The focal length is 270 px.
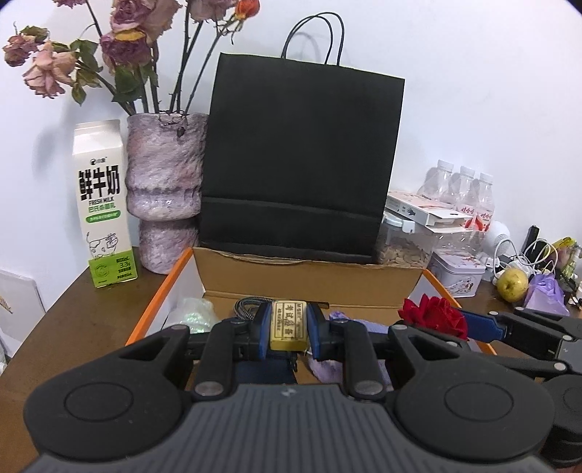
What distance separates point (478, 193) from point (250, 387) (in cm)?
58.5

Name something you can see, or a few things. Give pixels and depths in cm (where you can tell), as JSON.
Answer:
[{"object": "milk carton", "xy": [106, 207], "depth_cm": 29.9}, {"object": "open orange cardboard box", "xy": [309, 278], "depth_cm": 35.4}, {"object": "yellow fruit", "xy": [513, 286], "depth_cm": 38.7}, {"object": "tin", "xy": [458, 271], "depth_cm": 40.0}, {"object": "shiny iridescent ball", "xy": [193, 315], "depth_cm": 22.5}, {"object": "purple cloth", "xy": [327, 366]}]

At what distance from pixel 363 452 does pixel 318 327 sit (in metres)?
0.068

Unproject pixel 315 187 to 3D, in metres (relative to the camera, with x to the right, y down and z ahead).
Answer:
(0.035, -0.073, 0.358)

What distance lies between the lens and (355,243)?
1.271ft

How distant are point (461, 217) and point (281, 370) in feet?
1.083

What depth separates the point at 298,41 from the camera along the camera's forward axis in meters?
0.364

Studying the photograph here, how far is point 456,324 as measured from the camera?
0.440ft

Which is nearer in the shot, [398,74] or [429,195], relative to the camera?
[398,74]

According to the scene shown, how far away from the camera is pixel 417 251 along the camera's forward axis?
41.0cm

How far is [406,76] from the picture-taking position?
0.393 metres

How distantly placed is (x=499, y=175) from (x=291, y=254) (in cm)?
52.1

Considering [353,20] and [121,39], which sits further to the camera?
[353,20]

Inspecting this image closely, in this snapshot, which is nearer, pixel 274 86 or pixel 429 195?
pixel 274 86

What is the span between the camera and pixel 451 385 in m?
0.052

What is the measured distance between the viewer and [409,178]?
18.72 inches

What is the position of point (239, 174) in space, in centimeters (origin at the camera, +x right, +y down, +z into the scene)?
(-6.6, -8.9, 34.6)

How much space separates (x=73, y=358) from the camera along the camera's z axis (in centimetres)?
20.6
